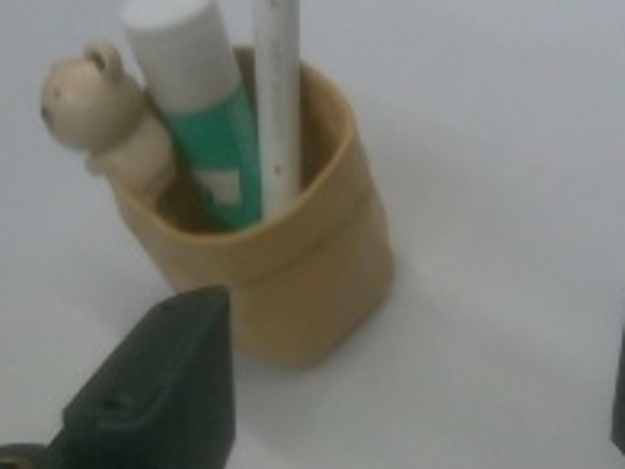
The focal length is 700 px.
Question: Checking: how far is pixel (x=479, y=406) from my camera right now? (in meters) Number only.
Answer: 0.213

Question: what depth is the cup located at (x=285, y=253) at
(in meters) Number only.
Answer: 0.186

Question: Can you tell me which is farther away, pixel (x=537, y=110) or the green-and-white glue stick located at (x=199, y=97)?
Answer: pixel (x=537, y=110)

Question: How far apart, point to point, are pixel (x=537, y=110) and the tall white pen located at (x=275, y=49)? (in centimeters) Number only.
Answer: 13.6

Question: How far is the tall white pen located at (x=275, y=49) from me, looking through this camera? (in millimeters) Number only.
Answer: 192

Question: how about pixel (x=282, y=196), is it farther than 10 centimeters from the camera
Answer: yep

